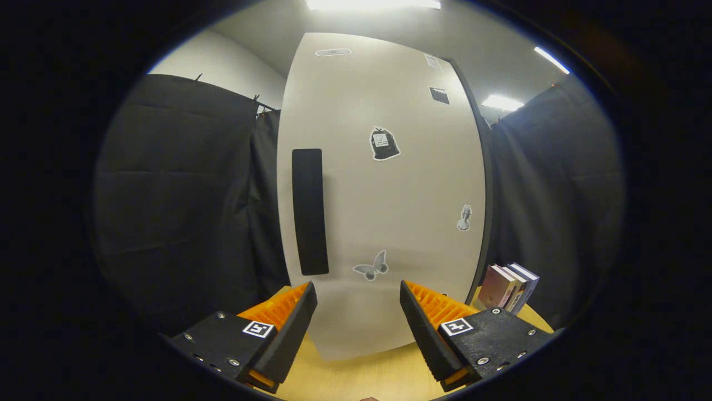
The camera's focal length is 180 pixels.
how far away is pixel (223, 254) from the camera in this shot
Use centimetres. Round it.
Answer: 72
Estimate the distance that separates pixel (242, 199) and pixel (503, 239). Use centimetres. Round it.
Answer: 167
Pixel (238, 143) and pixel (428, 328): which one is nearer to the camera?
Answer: pixel (428, 328)
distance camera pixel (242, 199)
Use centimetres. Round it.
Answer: 89
